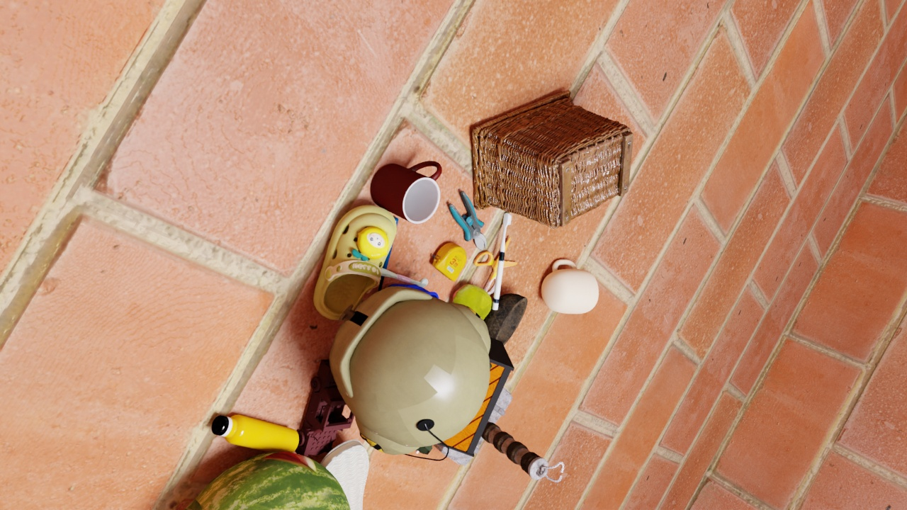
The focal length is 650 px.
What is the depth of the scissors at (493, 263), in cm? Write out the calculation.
Edges: (473, 262), (511, 240)
Actual size across the line of sight ≈ 8.6 cm
Apparent size = √((511 − 473)² + (262 − 240)²) = 44 px
Depth = focal length × actual size ÷ apparent size = 650 × 8.6 ÷ 44 = 127.0 cm
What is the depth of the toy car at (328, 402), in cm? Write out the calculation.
Edges: (327, 359), (303, 455)
Actual size across the line of sight ≈ 16.3 cm
Apparent size = √((327 − 303)² + (455 − 359)²) = 99 px
Depth = focal length × actual size ÷ apparent size = 650 × 16.3 ÷ 99 = 107.0 cm
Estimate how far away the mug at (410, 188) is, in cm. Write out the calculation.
Edges: (370, 192), (440, 192)
Actual size across the line of sight ≈ 10.9 cm
Apparent size = 440 − 370 = 70 px
Depth = focal length × actual size ÷ apparent size = 650 × 10.9 ÷ 70 = 101.2 cm
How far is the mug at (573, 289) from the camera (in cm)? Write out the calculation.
Edges: (540, 288), (599, 288)
Actual size across the line of sight ≈ 12.6 cm
Apparent size = 599 − 540 = 59 px
Depth = focal length × actual size ÷ apparent size = 650 × 12.6 ÷ 59 = 138.8 cm
